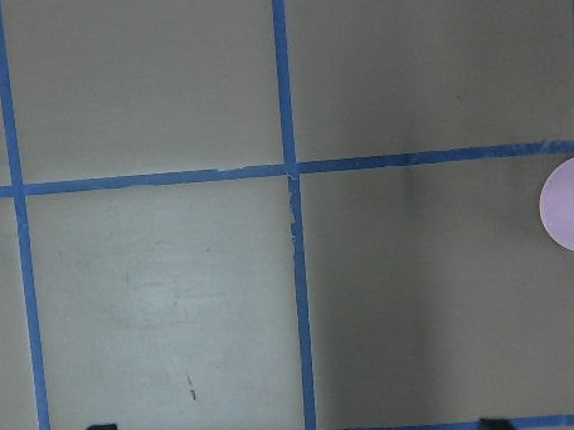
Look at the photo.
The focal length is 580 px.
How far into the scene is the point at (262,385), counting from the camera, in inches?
20.4 inches.
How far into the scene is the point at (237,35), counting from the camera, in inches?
19.4 inches.
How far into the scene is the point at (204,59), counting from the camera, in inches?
19.4 inches.
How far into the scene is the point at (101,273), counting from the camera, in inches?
20.0 inches.
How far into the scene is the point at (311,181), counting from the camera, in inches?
19.8 inches.
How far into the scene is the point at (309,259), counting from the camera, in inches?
20.0 inches.
